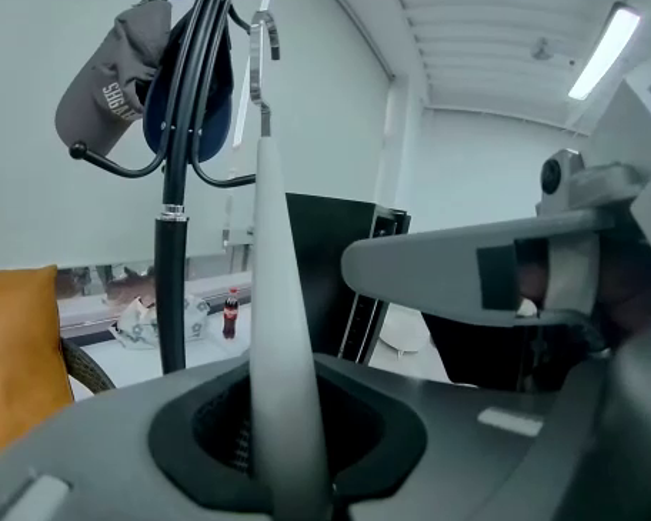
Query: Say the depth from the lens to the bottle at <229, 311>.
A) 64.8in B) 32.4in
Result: B) 32.4in
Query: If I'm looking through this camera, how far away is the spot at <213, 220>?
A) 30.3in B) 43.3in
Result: A) 30.3in
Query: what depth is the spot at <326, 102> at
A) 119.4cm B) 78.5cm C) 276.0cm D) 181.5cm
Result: A) 119.4cm
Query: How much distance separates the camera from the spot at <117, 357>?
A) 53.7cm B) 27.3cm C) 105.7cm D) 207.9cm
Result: A) 53.7cm
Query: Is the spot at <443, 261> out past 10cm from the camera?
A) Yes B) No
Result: B) No
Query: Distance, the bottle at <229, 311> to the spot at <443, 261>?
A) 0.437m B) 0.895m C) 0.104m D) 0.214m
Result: B) 0.895m
